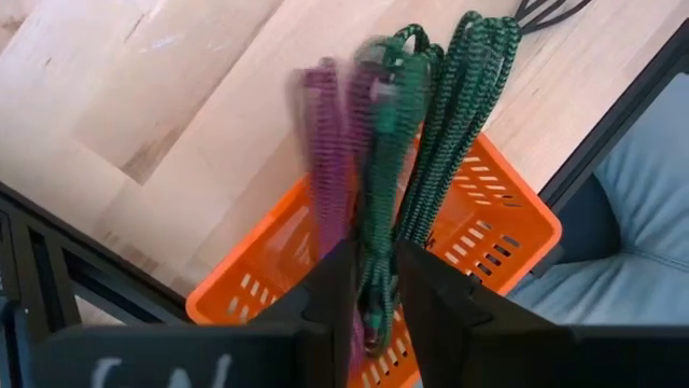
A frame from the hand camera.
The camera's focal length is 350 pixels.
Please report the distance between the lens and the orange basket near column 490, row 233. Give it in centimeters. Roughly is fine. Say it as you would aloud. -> Twenty centimetres.
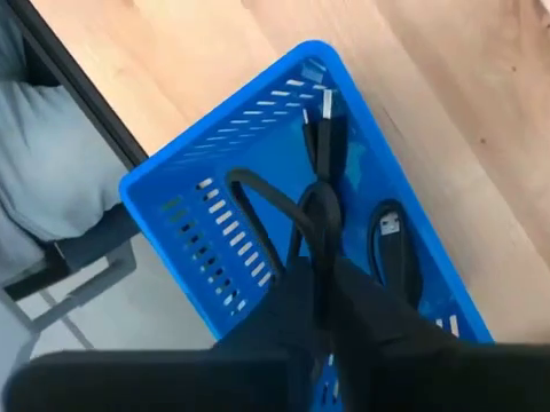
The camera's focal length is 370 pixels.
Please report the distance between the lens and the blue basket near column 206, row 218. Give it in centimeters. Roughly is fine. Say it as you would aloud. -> Nineteen centimetres.
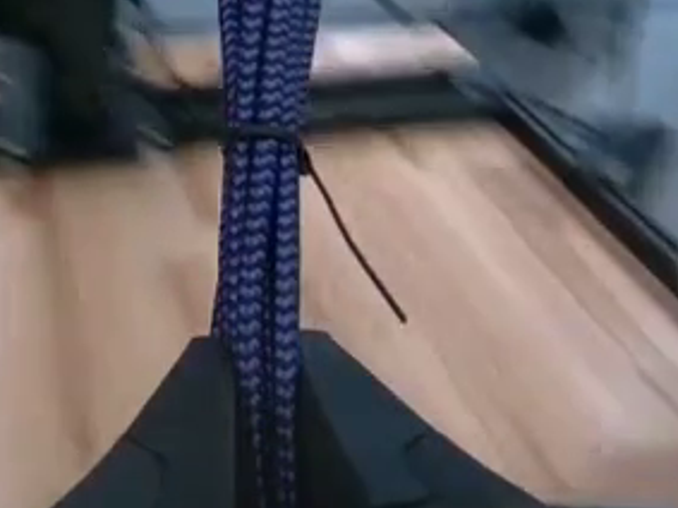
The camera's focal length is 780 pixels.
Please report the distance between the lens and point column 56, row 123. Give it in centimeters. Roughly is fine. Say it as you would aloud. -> Fifty-six centimetres.
